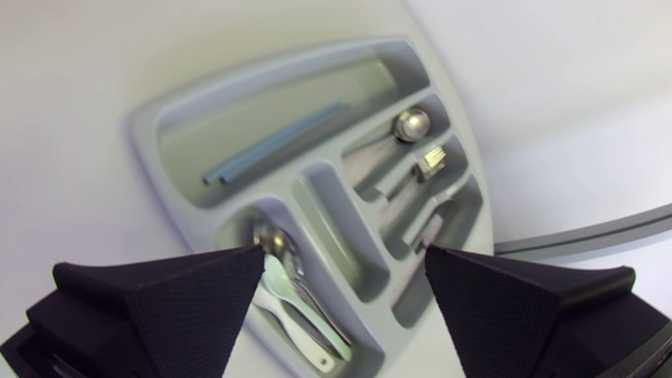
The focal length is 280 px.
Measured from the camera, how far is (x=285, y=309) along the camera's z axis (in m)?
0.20

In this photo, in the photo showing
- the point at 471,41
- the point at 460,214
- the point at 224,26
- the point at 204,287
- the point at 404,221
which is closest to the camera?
the point at 204,287

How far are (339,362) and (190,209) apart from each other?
0.614 ft

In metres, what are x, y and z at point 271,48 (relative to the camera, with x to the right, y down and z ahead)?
(-0.068, -0.144, 0.259)

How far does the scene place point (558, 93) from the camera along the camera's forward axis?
0.46 meters

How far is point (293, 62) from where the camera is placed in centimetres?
21.3

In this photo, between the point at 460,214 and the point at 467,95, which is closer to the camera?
the point at 460,214

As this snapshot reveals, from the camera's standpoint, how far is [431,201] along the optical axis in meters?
0.34

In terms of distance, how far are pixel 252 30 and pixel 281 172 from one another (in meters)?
0.17

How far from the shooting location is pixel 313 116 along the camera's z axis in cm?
27.3

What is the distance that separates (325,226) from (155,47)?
218mm

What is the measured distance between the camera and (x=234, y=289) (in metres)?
0.09

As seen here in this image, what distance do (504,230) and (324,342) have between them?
2.536 feet

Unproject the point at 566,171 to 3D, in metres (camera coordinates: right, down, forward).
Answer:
(0.592, -0.041, 0.544)

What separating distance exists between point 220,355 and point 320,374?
0.17 m

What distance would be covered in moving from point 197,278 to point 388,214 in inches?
10.27

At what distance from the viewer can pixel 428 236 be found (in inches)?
13.65

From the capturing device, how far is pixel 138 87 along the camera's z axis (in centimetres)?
16.8

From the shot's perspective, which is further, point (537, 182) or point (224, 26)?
point (537, 182)

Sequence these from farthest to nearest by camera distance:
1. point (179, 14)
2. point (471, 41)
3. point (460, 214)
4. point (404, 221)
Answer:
point (471, 41)
point (460, 214)
point (404, 221)
point (179, 14)

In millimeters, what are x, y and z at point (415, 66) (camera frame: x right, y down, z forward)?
(109, -170, 352)

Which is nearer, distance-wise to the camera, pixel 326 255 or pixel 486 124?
pixel 326 255

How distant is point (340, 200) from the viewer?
228 mm
